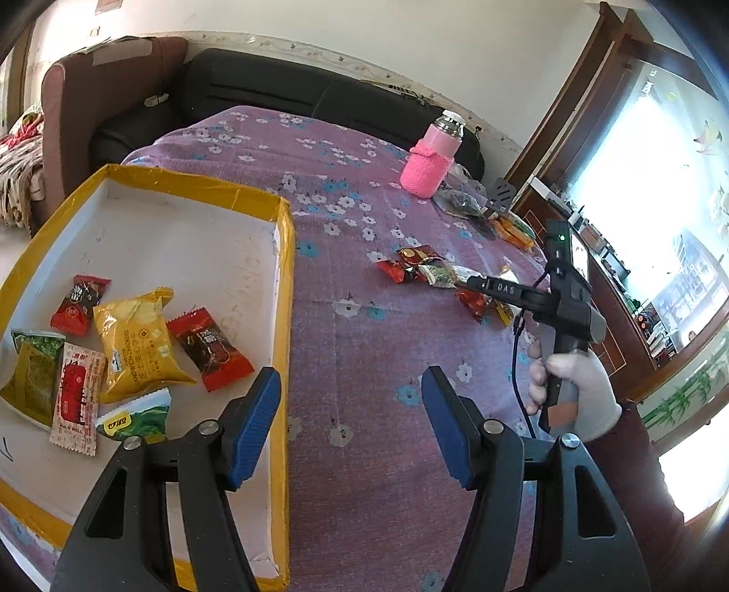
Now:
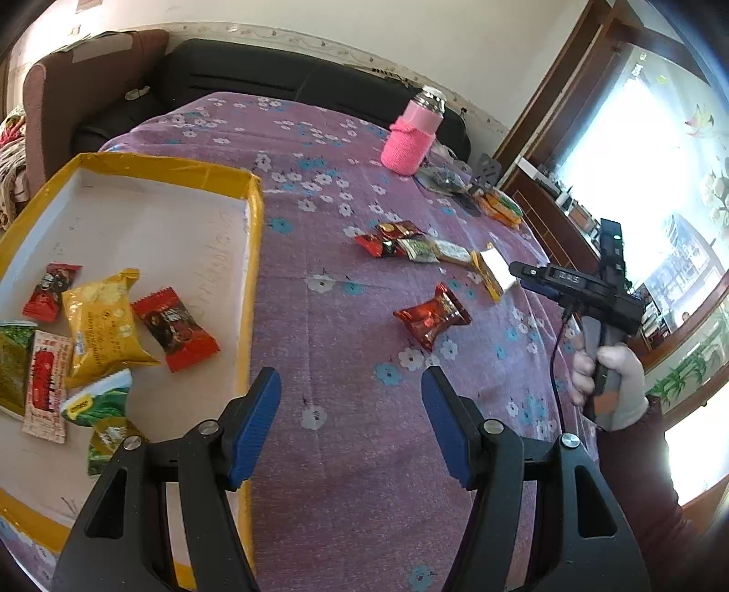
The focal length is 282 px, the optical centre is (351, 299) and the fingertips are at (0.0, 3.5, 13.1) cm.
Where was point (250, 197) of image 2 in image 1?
[280, 221]
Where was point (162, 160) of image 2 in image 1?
[191, 178]
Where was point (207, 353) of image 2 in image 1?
[241, 374]
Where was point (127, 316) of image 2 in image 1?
[165, 336]
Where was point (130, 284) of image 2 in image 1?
[164, 303]
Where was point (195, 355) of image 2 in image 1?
[230, 376]
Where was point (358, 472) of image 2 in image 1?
[380, 486]
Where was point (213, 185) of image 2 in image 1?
[241, 206]
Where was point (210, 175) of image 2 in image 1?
[239, 196]
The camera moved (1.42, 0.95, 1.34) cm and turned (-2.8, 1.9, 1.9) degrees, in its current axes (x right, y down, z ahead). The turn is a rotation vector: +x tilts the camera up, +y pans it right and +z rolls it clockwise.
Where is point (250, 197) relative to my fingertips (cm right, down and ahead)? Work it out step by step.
Match in image 1: (280, 221)
Lens distortion: too large to triangulate
Depth ≈ 23.5 cm
Right of the camera ≈ -9.2 cm
Down from the camera ≈ -9.4 cm
From the fingertips = (right, down, depth) - fingertips = (-9.2, -9.4, 23.5) - (0.0, 3.5, 13.1) = (-9.2, -12.9, 10.4) cm
If I closed now, would that point be between the fingertips? no
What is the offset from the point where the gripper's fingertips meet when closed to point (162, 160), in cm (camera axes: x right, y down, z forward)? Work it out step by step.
Match in image 1: (191, 178)
Lens distortion: too large to triangulate
Depth ≈ 20.3 cm
Right of the camera ≈ -18.4 cm
Down from the camera ≈ -13.5 cm
From the fingertips = (right, down, depth) - fingertips = (-18.4, -13.5, 20.3) - (0.0, 3.5, 13.1) = (-18.4, -17.0, 7.2) cm
If I closed now, would that point be between the fingertips? no
